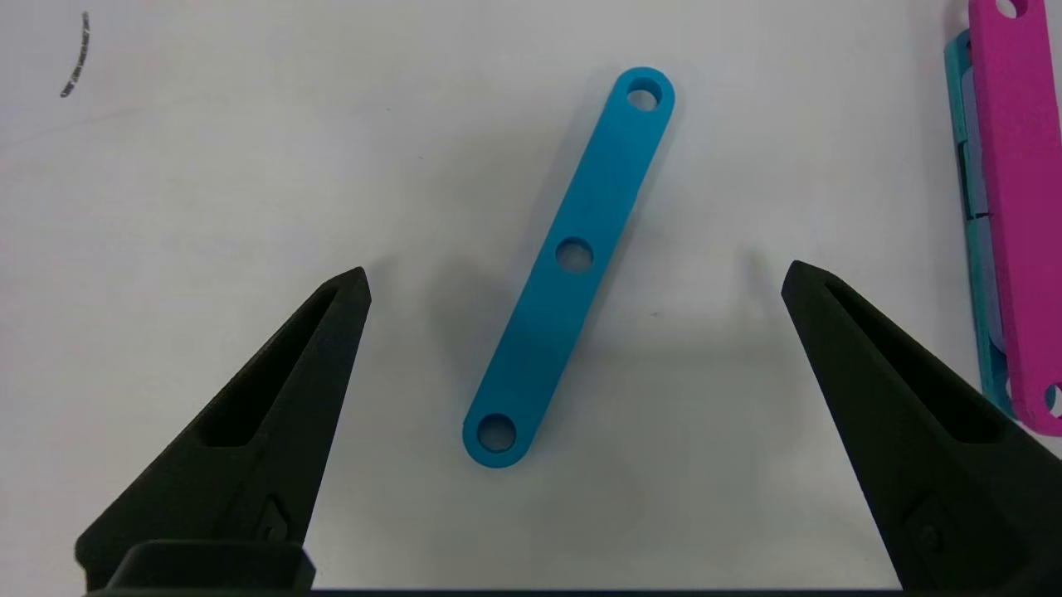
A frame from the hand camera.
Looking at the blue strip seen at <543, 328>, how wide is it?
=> Roughly 1.8 cm.
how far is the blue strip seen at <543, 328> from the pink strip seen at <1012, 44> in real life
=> Roughly 15.5 cm.
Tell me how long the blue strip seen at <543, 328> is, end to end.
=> Roughly 11.7 cm.
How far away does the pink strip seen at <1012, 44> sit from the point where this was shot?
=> Roughly 15.2 cm.
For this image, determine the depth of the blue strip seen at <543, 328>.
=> Roughly 14.0 cm.
